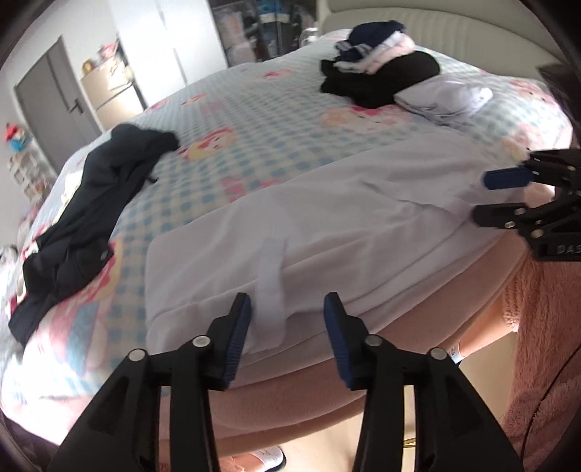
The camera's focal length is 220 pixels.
Query: Locate a pale white garment and estimate the distance from the camera (centimetres).
Result: (327,218), 17.6 cm
Query: What's the spatial distance between the checked cartoon bedcover at pixel (254,120) and the spot at (370,375)? Reply in plain English.
Result: They're about 47.1 cm apart.
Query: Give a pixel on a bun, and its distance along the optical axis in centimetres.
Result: No bun in view, so I can't say.
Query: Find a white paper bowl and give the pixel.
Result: There isn't a white paper bowl in this view.
